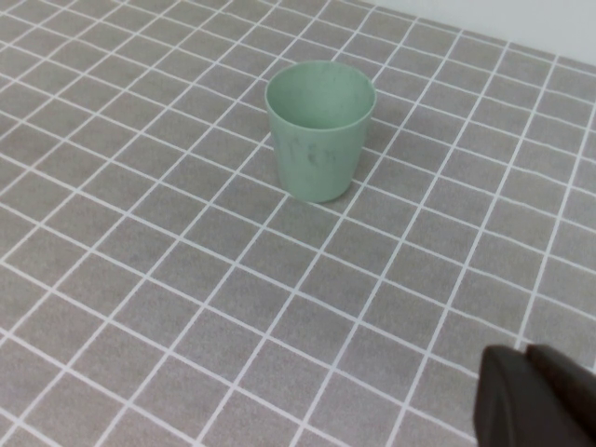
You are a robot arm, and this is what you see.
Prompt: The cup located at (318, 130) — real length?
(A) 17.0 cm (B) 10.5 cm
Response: (B) 10.5 cm

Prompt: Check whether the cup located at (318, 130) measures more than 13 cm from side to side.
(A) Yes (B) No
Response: (B) No

